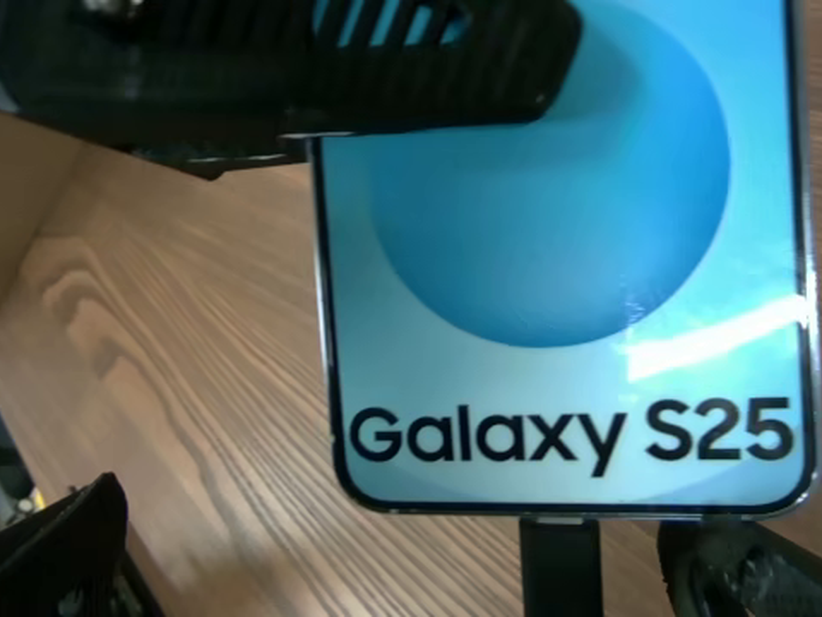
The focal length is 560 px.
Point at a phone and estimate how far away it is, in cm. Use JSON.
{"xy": [567, 299], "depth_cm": 7.8}
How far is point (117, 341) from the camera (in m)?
0.585
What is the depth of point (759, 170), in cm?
7.2
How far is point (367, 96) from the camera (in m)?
0.067
